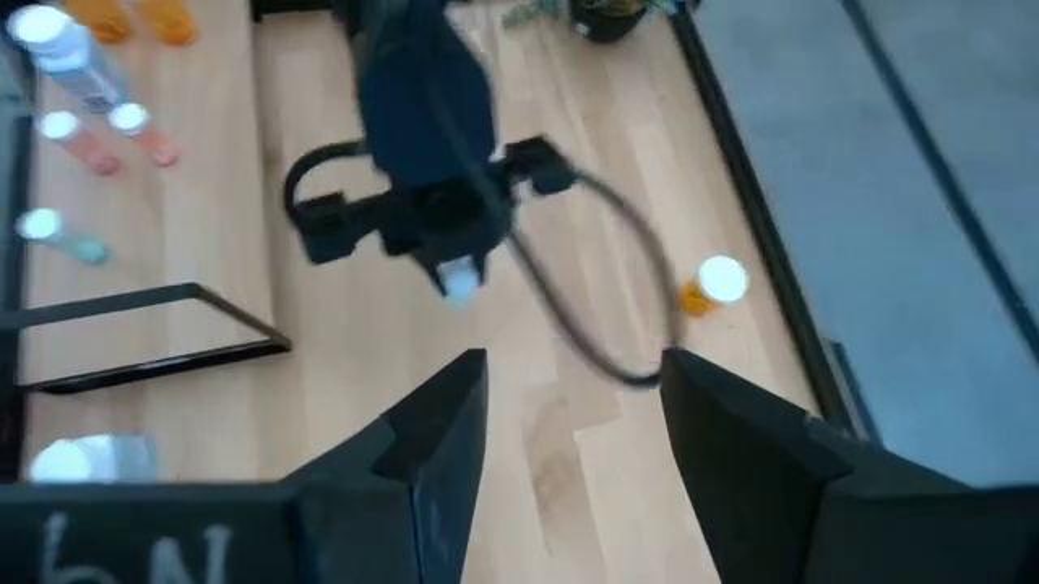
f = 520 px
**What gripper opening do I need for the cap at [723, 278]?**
roughly 4.7 cm

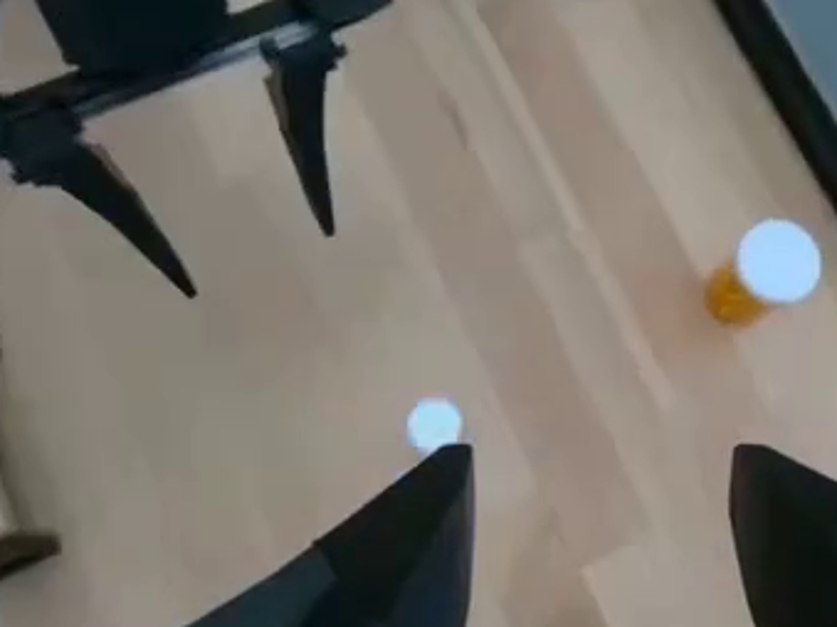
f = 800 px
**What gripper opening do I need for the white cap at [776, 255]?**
roughly 4.5 cm

